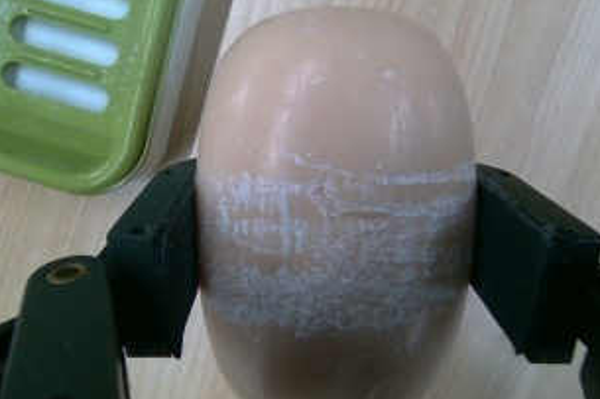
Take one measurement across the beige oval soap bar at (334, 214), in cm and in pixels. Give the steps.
Physical size ≈ 4.8 cm
Edges: (199, 214), (473, 214)
Apparent size = 473 − 199 = 274 px
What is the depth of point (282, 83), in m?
0.067
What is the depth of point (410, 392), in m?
0.080
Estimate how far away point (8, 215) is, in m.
0.173
